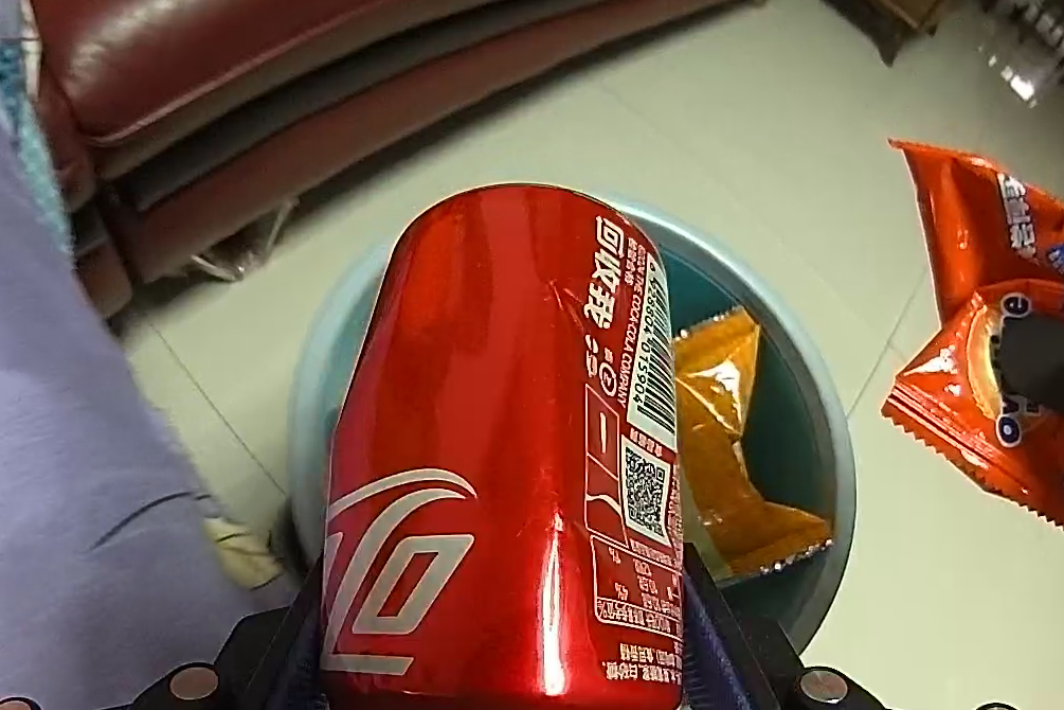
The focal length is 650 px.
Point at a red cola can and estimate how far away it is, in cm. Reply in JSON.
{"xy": [503, 451], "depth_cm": 8.7}
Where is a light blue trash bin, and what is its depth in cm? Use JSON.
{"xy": [824, 431], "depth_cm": 26.7}
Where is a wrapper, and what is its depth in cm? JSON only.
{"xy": [951, 392], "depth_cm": 11.5}
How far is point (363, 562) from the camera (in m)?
0.09
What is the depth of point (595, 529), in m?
0.09
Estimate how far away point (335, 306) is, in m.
0.23
